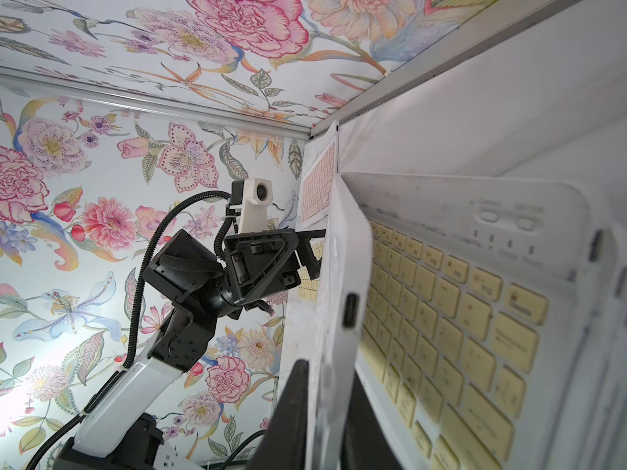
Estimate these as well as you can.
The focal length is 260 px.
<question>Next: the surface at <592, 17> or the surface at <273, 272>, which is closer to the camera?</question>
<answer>the surface at <592, 17></answer>
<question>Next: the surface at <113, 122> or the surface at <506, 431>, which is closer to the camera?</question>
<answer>the surface at <506, 431></answer>
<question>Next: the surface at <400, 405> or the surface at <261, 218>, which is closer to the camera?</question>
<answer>the surface at <400, 405></answer>
